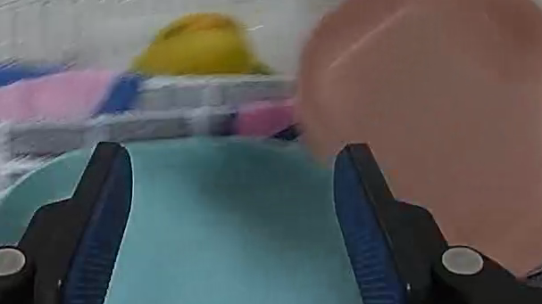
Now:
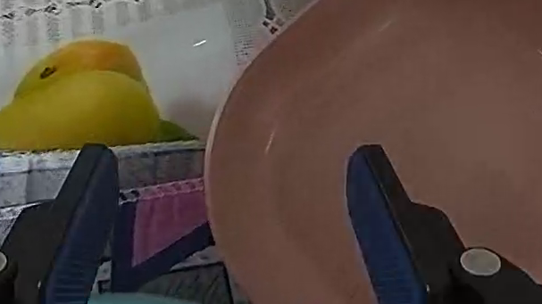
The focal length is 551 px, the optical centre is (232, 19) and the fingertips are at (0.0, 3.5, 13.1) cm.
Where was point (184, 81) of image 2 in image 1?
[270, 42]
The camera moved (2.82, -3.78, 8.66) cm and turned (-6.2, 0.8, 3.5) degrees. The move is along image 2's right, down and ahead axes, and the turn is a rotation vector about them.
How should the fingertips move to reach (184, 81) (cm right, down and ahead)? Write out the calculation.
Match in image 1: (270, 42)
Lens distortion: small
Without the rotation = (270, 42) rotated by (6.2, -0.8, -3.5) degrees = (262, -20)
Parallax in y = -20 − 81 = -101 px
Pixels from centre = -20 − 19 = -39 px
Depth = (focal length × move down − pixels from centre × move ahead) ÷ parallax = (551 × (-3.78) − (-39) × 8.66) ÷ (-101) = (-2082.78 − (-337.74)) ÷ (-101) = -1745.04 ÷ (-101) = 17.3 cm
Right of the camera = (x − centre x) × depth ÷ focal length = (184 − 232) × 17.3 ÷ 551 = -1.5 cm
Down from the camera = (y − centre y) × depth ÷ focal length = (81 − 19) × 17.3 ÷ 551 = 1.9 cm
From the fingertips = (right, down, depth) − fingertips = (-1.5, 1.9, 17.3) − (0.0, 3.5, 13.1) = (-1.5, -1.6, 4.2) cm
Between the fingers? no
